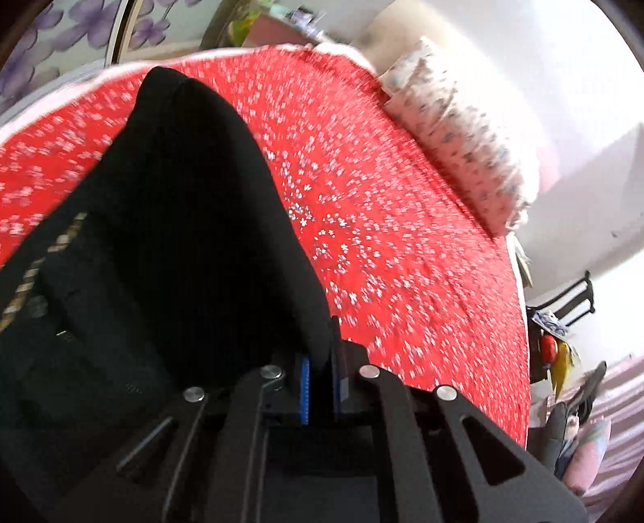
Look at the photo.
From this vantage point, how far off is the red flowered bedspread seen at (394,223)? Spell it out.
Sixteen inches.
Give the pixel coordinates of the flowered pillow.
(463,130)
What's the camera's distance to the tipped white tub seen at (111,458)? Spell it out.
Not in view.
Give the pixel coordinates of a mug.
Not in this picture.
